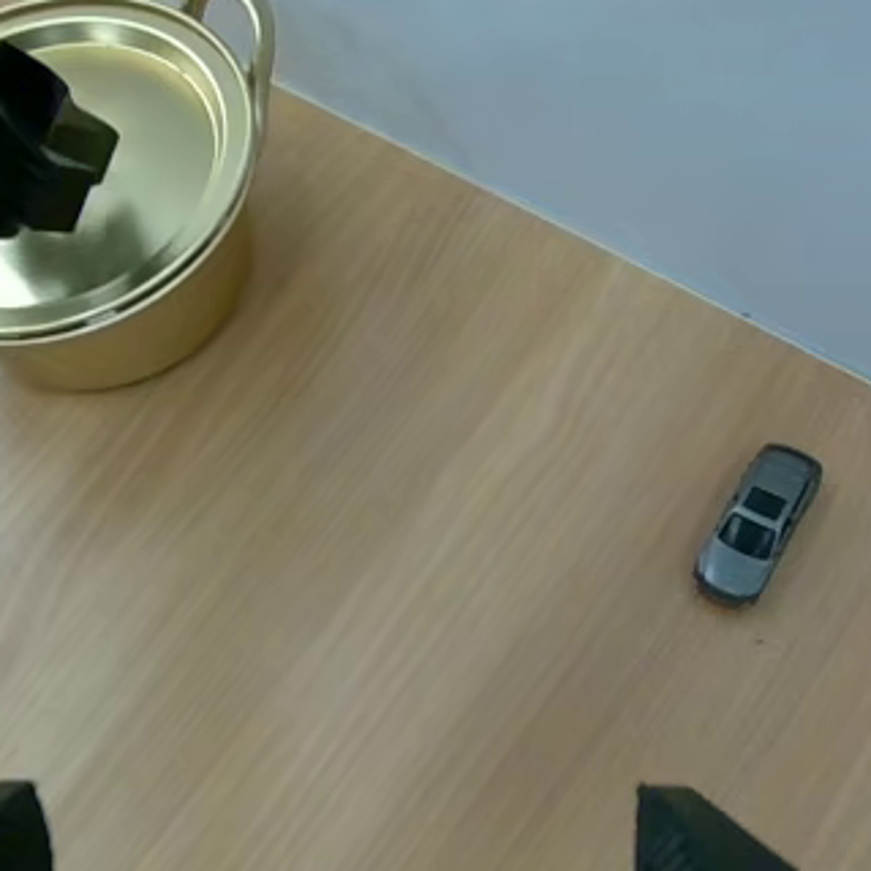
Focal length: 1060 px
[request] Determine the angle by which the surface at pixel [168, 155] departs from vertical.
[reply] 84°
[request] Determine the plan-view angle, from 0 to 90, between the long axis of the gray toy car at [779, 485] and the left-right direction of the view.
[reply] 57°
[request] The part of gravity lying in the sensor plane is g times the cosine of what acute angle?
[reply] 61°
